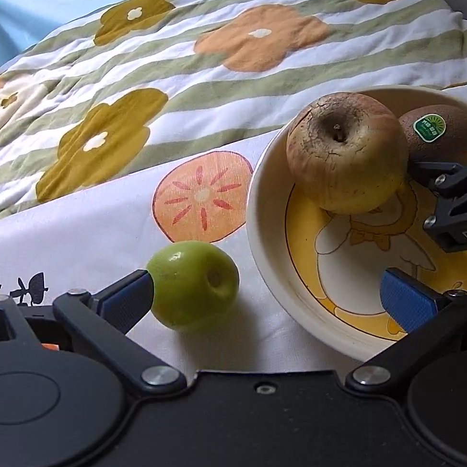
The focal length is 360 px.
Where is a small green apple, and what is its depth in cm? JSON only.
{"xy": [196, 286], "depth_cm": 17.6}
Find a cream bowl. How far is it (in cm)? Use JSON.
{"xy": [268, 243], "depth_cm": 20.0}
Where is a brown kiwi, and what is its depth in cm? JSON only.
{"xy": [440, 137], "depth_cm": 20.9}
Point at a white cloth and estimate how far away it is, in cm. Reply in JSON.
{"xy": [33, 233], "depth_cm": 27.2}
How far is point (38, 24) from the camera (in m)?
1.170
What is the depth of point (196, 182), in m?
0.273
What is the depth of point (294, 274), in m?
0.201
